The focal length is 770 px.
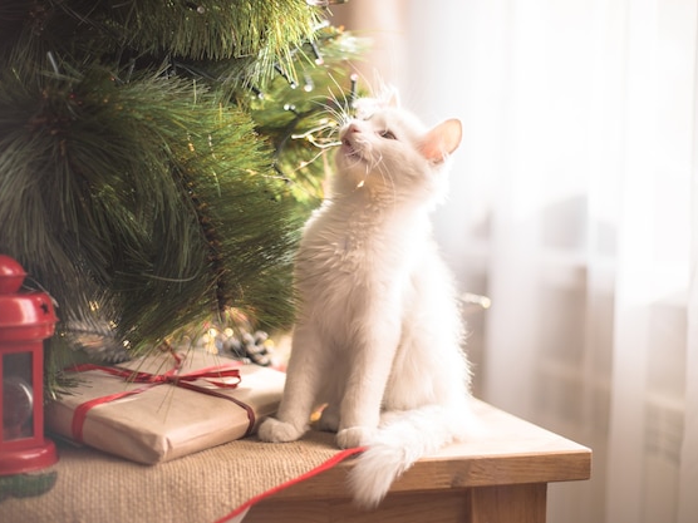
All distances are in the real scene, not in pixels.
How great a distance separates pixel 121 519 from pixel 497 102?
1.08 meters

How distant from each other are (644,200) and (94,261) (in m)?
0.82

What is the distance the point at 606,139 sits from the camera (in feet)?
4.06

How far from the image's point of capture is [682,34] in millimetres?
1110

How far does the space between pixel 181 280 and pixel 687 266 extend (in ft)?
2.60

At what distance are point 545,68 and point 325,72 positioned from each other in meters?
0.48

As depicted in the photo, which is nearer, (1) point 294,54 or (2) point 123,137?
(2) point 123,137

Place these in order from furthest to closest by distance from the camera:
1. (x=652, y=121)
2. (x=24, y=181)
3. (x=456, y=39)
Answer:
(x=456, y=39)
(x=652, y=121)
(x=24, y=181)

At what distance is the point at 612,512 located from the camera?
121 centimetres

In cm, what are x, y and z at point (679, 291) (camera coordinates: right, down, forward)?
(49, 4, 115)

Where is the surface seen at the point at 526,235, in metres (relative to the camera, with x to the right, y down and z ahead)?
(0.32, -0.05, 1.41)

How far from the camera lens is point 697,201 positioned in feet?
3.51

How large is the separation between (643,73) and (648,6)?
96 mm

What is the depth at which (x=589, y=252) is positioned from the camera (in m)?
1.28

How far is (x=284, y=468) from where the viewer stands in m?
0.76

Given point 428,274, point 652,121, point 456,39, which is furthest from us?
point 456,39

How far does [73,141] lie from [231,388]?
40 cm

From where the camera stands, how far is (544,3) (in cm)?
137

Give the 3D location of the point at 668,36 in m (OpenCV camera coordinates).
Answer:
(0.46, -0.33, 1.12)

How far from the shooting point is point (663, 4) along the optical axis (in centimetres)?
112

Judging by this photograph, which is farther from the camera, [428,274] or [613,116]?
[613,116]

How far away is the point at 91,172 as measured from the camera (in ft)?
2.07
